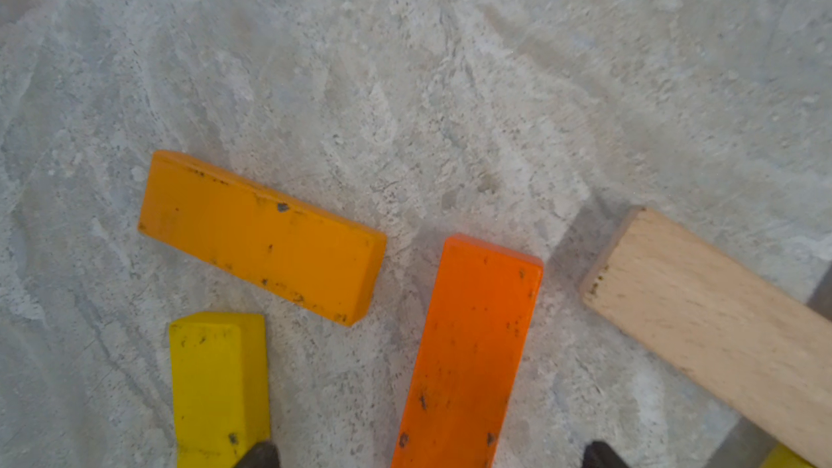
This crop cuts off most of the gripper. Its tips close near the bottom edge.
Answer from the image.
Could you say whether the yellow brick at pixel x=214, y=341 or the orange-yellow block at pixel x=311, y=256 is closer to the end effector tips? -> The orange-yellow block.
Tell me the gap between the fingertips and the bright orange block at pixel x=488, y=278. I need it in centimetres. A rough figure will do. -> Around 5 cm.
